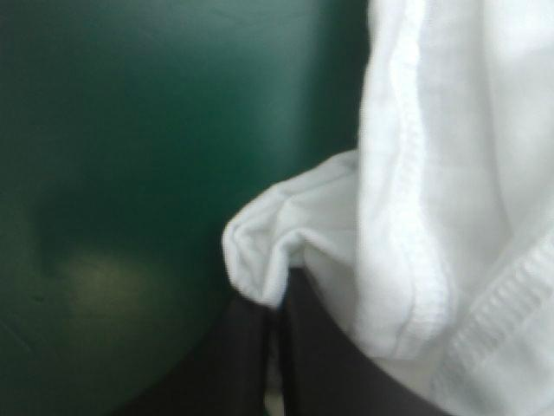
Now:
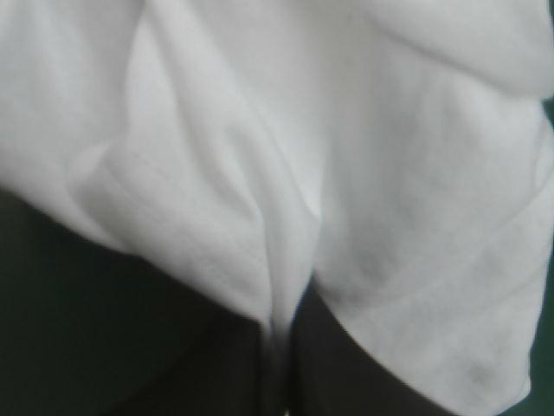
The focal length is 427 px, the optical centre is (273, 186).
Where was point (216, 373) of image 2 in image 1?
on the gripper
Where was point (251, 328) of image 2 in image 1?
on the gripper
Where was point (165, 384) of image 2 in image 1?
on the gripper
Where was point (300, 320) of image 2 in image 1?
on the gripper
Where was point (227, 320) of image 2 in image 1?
on the gripper
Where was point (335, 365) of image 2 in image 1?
on the gripper
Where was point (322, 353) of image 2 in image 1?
on the gripper
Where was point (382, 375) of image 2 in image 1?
on the gripper
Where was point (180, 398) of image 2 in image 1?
on the gripper
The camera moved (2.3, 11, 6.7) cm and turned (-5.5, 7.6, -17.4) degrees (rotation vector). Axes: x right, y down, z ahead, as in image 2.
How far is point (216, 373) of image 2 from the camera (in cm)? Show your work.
Match in image 1: it moves with the camera, so can't triangulate
Depth by eye ≈ 7.0 cm
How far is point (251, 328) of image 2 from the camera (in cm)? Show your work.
Match in image 1: it moves with the camera, so can't triangulate
Depth by eye ≈ 8.5 cm
